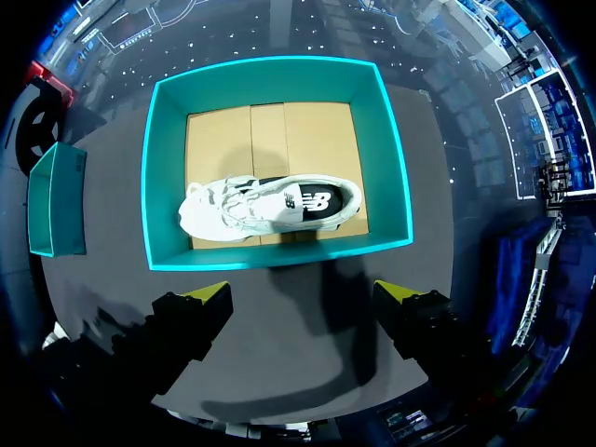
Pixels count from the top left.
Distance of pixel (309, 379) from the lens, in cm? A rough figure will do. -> 36
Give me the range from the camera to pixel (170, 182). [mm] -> 283
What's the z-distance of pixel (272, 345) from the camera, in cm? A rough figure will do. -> 36
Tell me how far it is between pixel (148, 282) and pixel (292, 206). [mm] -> 379
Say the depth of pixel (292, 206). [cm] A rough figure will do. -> 26
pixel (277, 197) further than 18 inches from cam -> nope
